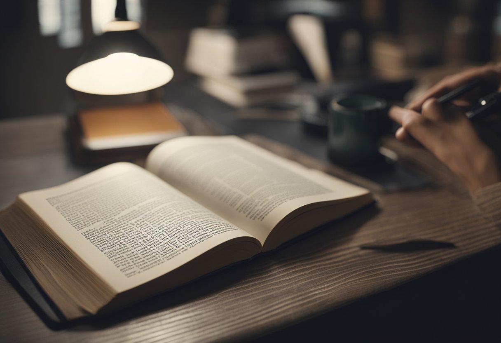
Edge to edge, how wide is the green ceramic mug near (356, 129)? Report lengths in cm. No need to be exact. Leave out the unit. -> 8
Measure how far the green ceramic mug near (356, 129) and the small box on desk near (120, 132) are from each other. Report lengths in cm. No need to be exact. Leave out the unit. -> 35
Of the stack of book near (240, 64) and the small box on desk near (120, 132), which one is farther from the camera? -> stack of book
